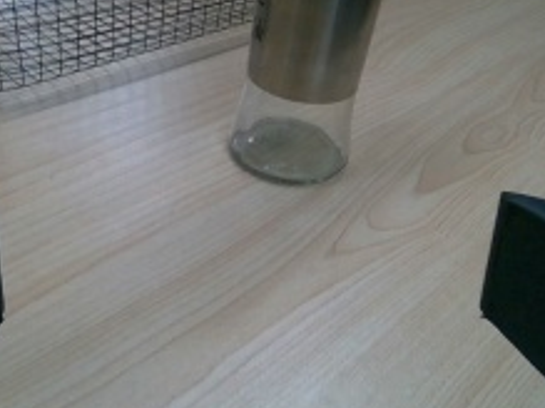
### Estimate how far from the lens point (324,175) is. [centimetres]
approximately 28.4 cm

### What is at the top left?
A dark wire mesh.

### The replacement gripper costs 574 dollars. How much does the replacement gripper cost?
The replacement gripper costs 574 dollars.

### what is the distance from camera to point (240,46) minus the distance to the bottle at (307,36)
[centimetres]
approximately 16.6 cm

### depth of point (235,202)
[centimetres]
approximately 26.2 cm

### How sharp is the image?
Slightly blurry and grainy.

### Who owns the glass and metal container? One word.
Can't tell.

